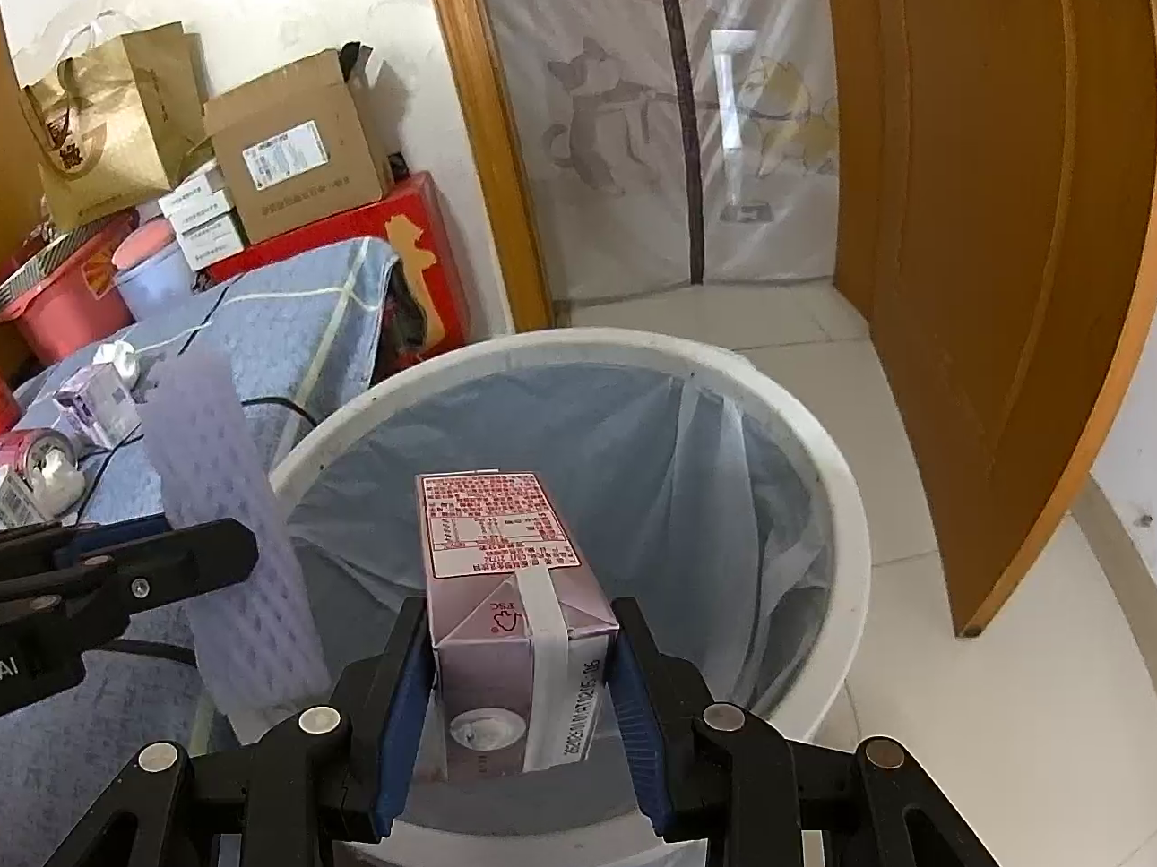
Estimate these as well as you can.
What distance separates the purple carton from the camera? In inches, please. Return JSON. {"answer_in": 4}
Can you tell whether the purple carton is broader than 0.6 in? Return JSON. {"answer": true}
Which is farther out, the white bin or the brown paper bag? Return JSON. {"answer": "brown paper bag"}
